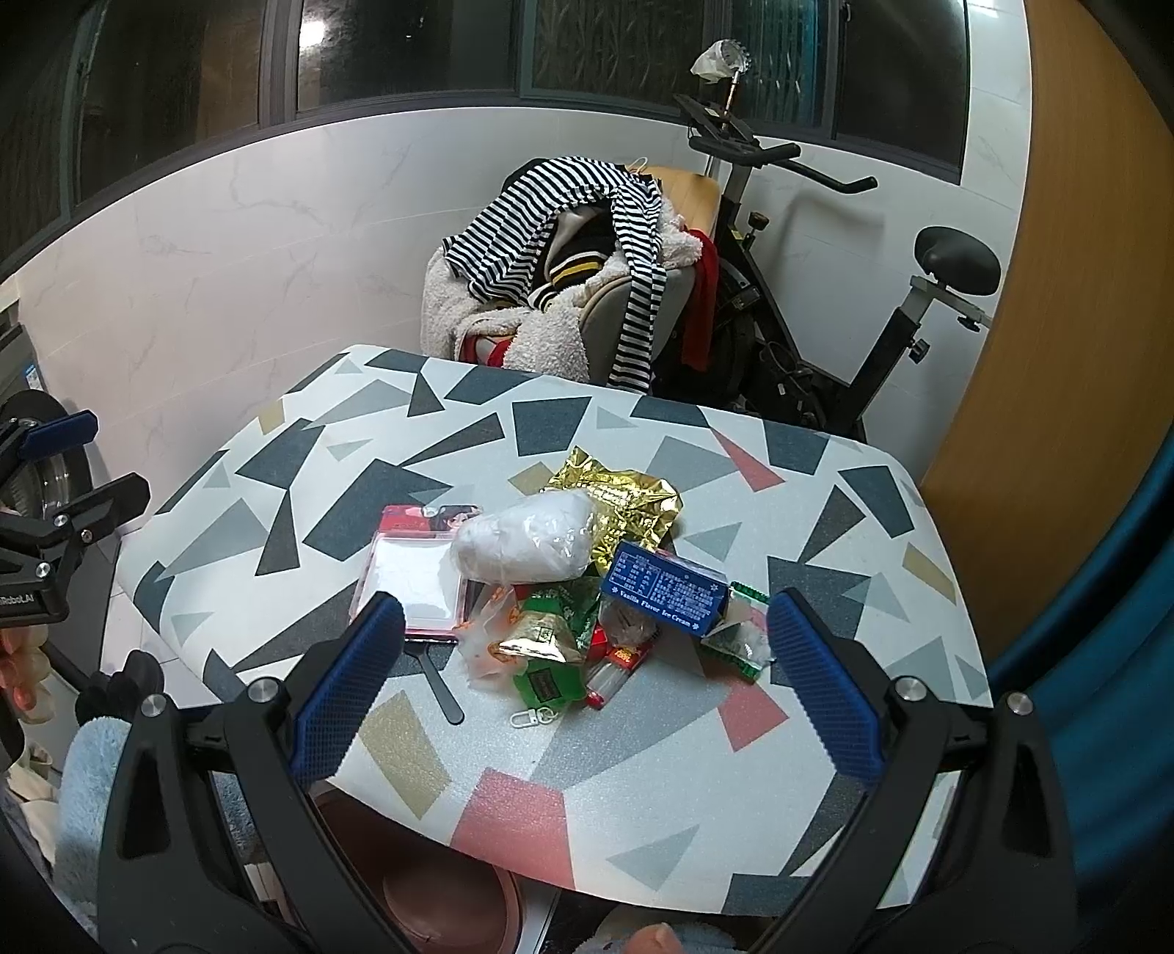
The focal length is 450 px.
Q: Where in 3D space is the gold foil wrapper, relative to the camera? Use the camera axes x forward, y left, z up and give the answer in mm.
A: (431, -34, -23)
